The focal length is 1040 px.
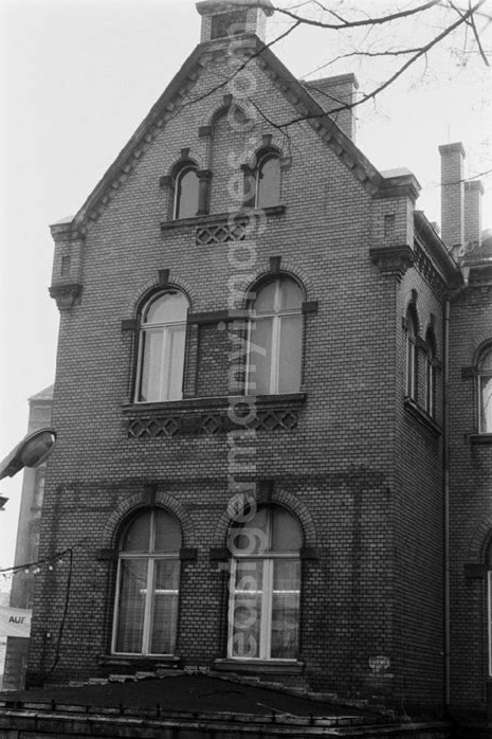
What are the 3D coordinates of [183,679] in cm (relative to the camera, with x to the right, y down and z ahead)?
(-95, 469, 1578)

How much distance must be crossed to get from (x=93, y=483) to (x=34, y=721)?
16.3 ft

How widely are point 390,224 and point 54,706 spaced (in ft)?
29.7

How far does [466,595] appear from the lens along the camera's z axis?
60.2ft

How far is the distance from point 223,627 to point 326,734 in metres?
4.21

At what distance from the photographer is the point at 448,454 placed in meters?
19.1

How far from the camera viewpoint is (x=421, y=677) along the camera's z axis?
16570mm

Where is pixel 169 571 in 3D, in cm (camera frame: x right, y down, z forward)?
(-126, 332, 1718)

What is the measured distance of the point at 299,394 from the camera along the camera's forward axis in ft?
54.9

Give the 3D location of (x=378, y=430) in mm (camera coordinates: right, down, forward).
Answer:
(2064, 949, 16266)

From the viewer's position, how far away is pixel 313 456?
1653 centimetres

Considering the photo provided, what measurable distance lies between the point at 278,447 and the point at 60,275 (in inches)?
224

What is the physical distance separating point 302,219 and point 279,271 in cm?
99

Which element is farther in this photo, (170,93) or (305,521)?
(170,93)

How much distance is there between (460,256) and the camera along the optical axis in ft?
69.4

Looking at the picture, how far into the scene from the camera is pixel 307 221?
17.7 meters

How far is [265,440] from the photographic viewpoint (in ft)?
55.6

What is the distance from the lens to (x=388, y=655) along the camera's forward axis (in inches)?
599

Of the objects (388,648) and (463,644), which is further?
(463,644)

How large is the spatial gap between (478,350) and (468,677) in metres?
5.97

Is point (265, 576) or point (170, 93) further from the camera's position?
point (170, 93)
